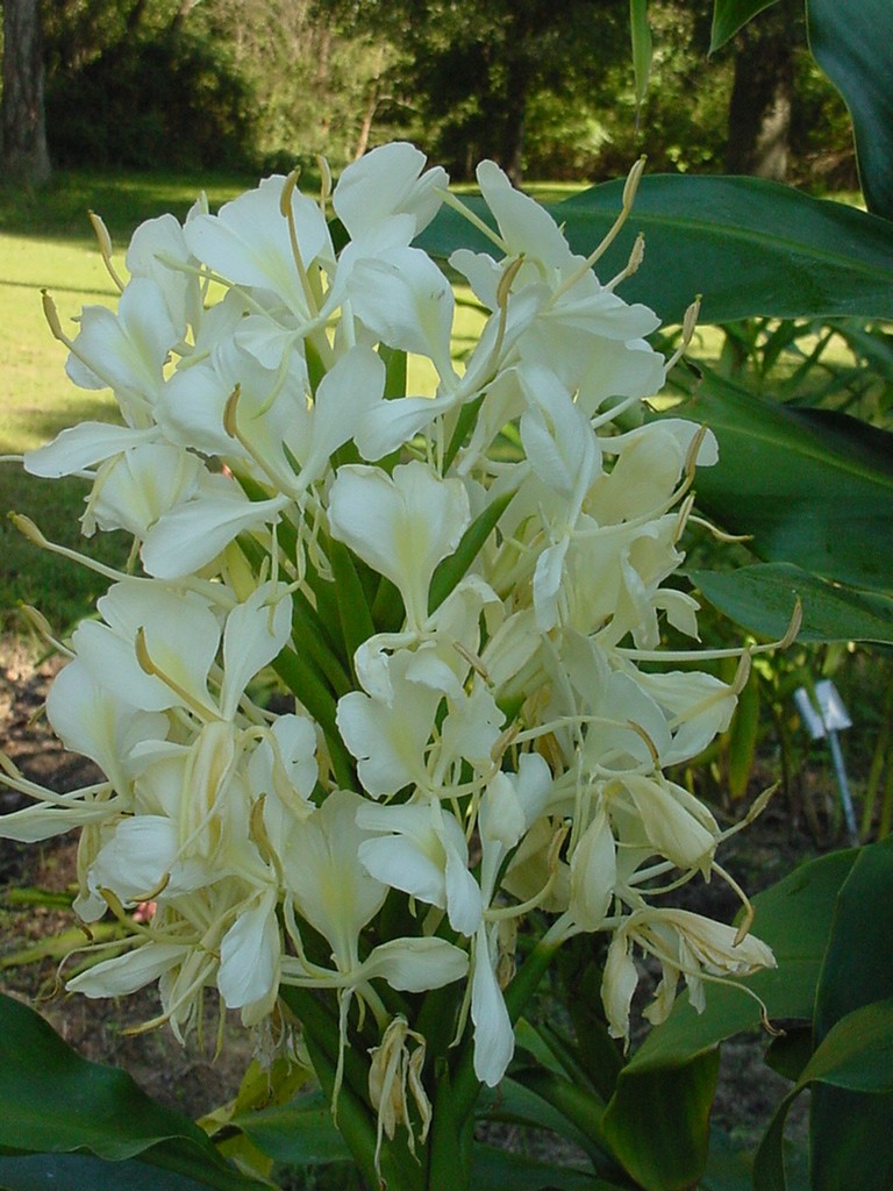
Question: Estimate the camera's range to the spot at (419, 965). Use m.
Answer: 0.629

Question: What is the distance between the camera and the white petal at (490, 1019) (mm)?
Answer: 616

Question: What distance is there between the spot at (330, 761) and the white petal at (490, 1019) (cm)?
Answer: 10.8

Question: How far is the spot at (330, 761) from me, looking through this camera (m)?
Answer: 0.672

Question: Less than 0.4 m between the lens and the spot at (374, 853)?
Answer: no

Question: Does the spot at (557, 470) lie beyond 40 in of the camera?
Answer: no

